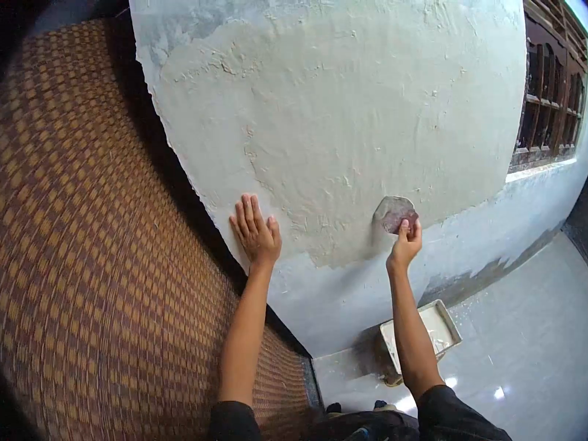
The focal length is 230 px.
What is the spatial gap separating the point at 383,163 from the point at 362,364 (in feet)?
4.452

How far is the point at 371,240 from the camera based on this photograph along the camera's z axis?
2.025 ft

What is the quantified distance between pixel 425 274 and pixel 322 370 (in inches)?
38.78

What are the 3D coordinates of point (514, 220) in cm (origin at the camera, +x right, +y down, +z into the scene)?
(112.9, -1.0, 74.1)

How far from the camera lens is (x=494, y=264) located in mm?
1019

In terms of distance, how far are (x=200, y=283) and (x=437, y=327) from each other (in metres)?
1.078

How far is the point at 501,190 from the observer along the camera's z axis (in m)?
0.566

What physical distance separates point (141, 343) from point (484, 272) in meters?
1.685

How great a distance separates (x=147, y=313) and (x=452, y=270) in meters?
1.189

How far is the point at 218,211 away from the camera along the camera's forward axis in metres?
0.473

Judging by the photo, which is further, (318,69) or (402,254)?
(402,254)

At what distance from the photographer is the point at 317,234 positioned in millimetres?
561

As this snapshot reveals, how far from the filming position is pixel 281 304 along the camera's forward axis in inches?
30.89

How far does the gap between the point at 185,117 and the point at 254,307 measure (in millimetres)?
386

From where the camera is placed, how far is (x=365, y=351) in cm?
129.9

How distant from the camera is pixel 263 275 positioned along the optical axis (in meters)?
0.489

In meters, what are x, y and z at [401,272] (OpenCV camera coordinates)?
(0.238, 0.115, 0.453)

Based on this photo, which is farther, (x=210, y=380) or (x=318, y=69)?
(x=210, y=380)

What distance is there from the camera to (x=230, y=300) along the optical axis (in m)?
0.715

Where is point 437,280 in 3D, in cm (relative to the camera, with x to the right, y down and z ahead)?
(69.6, 29.5, 91.2)
